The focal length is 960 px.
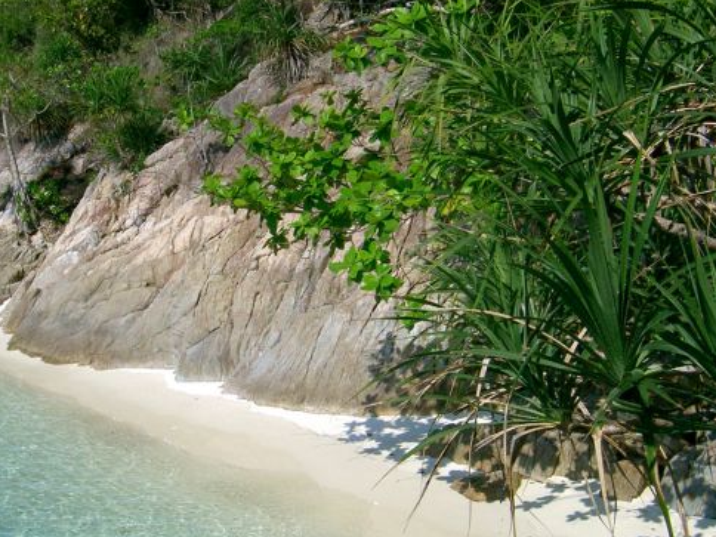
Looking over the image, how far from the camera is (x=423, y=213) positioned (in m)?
9.65

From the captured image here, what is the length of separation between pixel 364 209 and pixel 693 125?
87.8 inches

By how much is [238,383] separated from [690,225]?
7195 millimetres

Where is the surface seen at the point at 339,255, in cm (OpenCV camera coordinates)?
(-21, -15, 1085)

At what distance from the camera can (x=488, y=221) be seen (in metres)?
5.36

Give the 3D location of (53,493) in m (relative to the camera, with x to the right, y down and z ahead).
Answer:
(-2.57, 1.90, 7.99)

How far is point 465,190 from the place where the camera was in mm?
5988

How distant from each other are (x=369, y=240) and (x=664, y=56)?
217 centimetres

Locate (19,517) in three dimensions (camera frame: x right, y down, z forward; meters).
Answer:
(-2.69, 1.98, 7.51)

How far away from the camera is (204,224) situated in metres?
12.4

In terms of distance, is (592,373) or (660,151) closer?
(592,373)

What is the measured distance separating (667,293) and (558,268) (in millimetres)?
498

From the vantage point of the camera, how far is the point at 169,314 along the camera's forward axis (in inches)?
462

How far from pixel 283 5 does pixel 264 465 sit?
29.4ft

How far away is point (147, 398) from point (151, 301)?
1939mm

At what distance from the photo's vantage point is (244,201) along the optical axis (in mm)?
7385

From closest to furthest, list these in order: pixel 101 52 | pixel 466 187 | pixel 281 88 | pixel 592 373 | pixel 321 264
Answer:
pixel 592 373
pixel 466 187
pixel 321 264
pixel 281 88
pixel 101 52

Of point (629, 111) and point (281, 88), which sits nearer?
point (629, 111)

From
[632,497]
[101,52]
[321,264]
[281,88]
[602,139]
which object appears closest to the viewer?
[602,139]

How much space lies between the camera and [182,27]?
18.6 m

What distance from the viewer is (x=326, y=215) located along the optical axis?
6.69 m

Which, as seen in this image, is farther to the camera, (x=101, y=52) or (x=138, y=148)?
(x=101, y=52)

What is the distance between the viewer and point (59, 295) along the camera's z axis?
12.8 m
